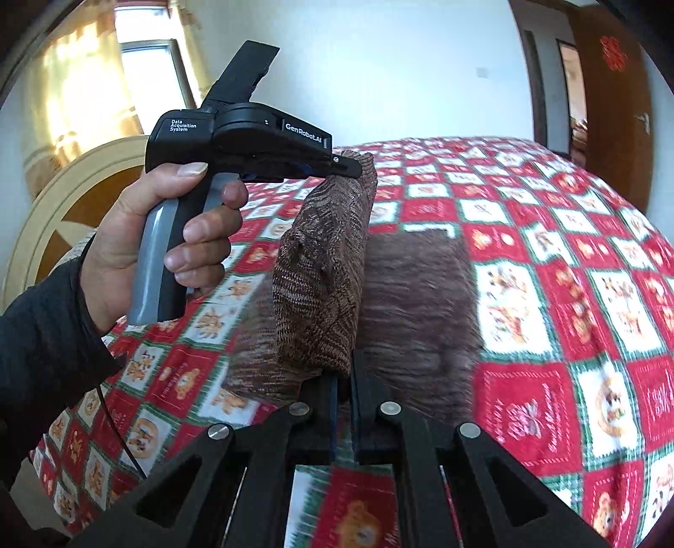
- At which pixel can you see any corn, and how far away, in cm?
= Not in frame
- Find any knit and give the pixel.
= (324,270)
